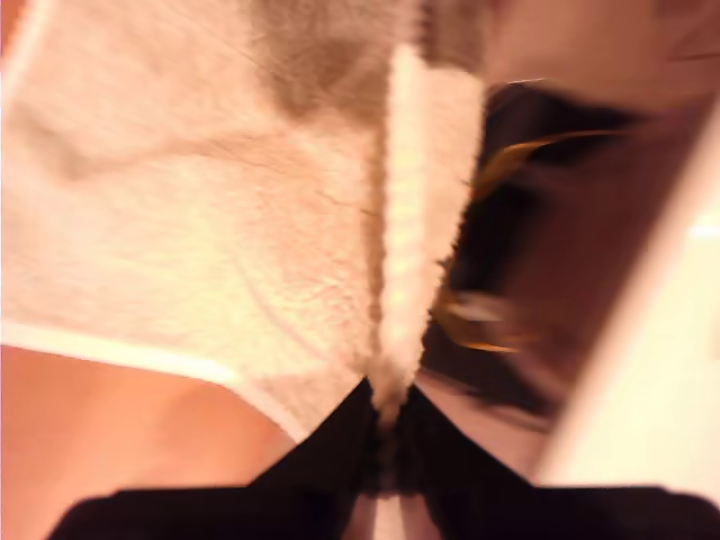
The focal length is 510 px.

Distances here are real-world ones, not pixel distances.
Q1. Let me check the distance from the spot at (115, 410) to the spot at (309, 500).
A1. 8.5 inches

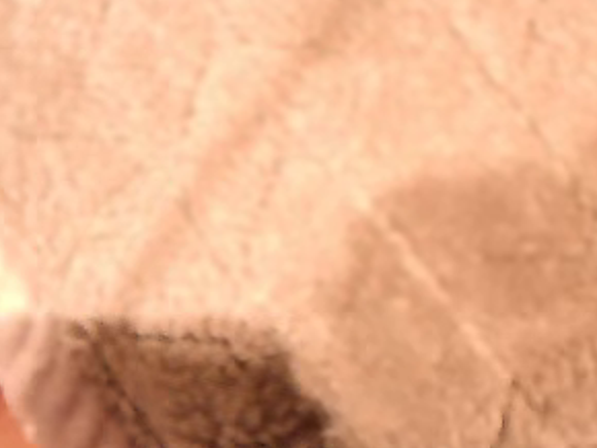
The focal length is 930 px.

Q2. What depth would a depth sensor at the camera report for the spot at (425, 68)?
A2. 5.1 inches

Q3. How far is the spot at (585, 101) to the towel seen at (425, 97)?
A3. 0.9 inches

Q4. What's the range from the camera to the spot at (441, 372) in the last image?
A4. 5.1 inches

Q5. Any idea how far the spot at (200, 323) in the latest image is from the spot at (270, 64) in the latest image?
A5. 1.5 inches

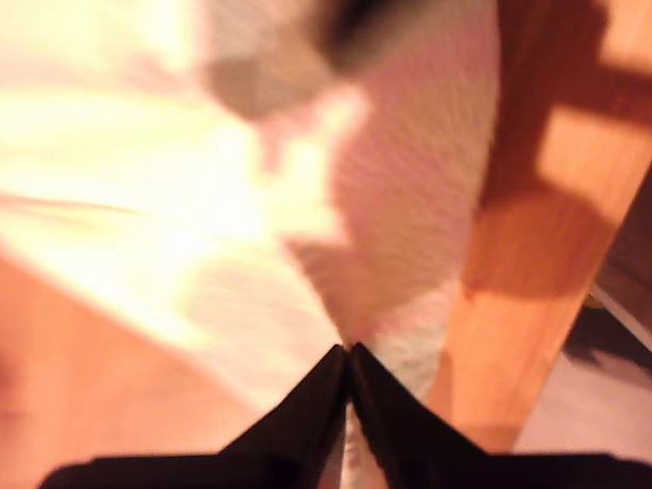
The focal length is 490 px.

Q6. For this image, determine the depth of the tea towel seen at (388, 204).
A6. 6.2 inches

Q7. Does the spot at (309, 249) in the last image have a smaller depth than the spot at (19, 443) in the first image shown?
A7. yes

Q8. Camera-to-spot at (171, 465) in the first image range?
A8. 9.7 inches

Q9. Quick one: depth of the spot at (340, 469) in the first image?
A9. 3.3 inches

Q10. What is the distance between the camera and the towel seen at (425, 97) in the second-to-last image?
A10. 5.1 inches

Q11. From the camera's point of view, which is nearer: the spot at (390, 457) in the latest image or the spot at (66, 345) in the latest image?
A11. the spot at (390, 457) in the latest image

